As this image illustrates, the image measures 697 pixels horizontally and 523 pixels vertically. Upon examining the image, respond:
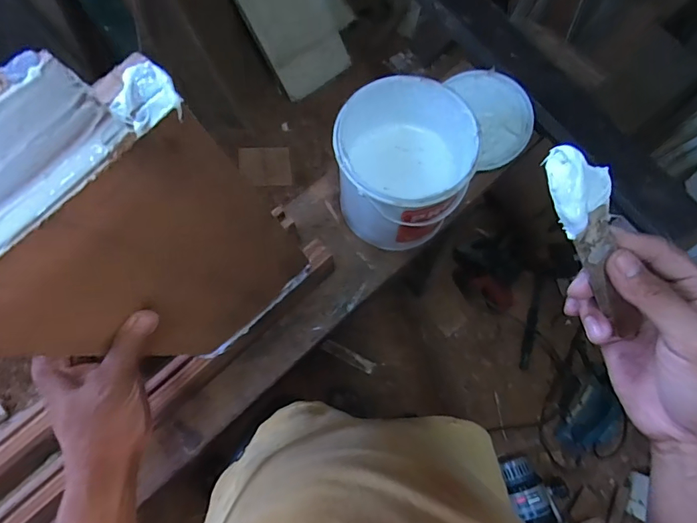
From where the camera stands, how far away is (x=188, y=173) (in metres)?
0.244

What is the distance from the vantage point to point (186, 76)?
1.277 meters

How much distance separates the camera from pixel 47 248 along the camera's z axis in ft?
0.690

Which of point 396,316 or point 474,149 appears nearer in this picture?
point 474,149

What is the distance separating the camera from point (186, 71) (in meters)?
1.270

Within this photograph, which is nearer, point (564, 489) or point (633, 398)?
point (633, 398)

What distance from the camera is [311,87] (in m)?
1.439

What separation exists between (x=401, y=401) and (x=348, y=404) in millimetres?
163

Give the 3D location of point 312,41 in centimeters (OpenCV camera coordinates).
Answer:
(-10.9, -67.3, 135.7)

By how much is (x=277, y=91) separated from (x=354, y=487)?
134.1cm

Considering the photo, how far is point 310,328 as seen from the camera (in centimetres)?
67.4

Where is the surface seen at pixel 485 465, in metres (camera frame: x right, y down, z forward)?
(0.159, 0.237, 0.518)

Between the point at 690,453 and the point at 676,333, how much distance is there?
8.5 centimetres

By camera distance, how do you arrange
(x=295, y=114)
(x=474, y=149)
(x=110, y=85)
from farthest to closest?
(x=295, y=114)
(x=474, y=149)
(x=110, y=85)

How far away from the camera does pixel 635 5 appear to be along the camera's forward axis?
50.79 inches

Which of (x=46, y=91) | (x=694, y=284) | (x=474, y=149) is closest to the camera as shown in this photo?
(x=46, y=91)

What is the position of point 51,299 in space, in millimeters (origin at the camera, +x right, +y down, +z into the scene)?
(-164, 21, 244)

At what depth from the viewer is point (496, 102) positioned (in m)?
0.757

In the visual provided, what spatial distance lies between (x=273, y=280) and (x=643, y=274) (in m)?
0.370

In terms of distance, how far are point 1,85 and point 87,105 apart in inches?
1.21

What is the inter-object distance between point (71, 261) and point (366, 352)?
119.1 centimetres

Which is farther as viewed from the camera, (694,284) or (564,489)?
(564,489)

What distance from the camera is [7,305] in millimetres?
220
